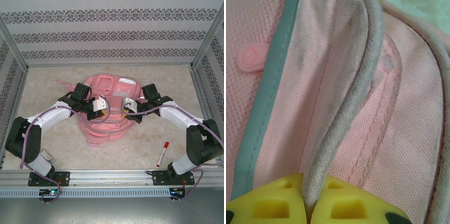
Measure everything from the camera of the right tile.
<question>By how much does the camera's distance to the point at x=270, y=113 exceed its distance to the grey piping @ x=361, y=70?
a: 46 mm b: 10 mm c: 21 mm d: 5 mm</question>
<answer>c</answer>
<question>What is the distance between the grey piping @ x=361, y=70 and the point at x=431, y=86, measured point to point?
a: 43 mm b: 71 mm c: 27 mm d: 115 mm</question>
<answer>a</answer>
<question>Report the depth value at the point at x=295, y=115.
a: 265 mm b: 98 mm c: 434 mm d: 161 mm</question>
<answer>b</answer>
<question>Of the point at x=331, y=118 and the point at x=245, y=150, which one is farther from the camera?
a: the point at x=331, y=118 b: the point at x=245, y=150</question>
<answer>b</answer>
